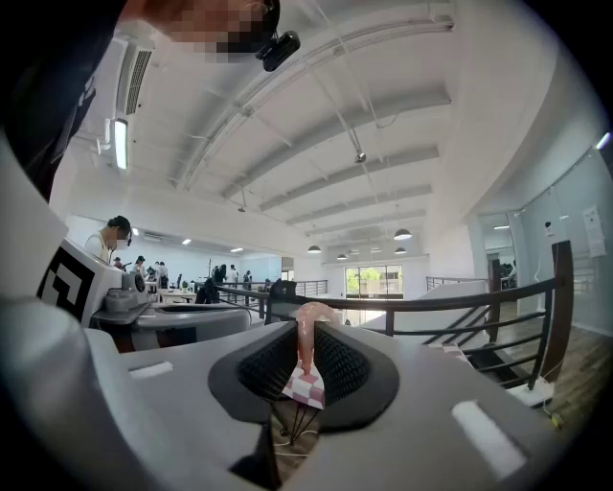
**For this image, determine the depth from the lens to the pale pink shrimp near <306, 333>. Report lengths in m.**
0.10 meters

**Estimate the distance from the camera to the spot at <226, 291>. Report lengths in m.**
2.12 meters

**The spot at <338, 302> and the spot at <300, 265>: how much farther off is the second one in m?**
4.99 meters

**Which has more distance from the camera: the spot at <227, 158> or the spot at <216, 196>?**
The spot at <216, 196>

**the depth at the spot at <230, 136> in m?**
1.81 meters

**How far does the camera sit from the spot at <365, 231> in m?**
5.75 meters

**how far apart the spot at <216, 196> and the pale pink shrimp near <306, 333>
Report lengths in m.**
4.54 meters

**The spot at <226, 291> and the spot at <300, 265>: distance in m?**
4.13 meters

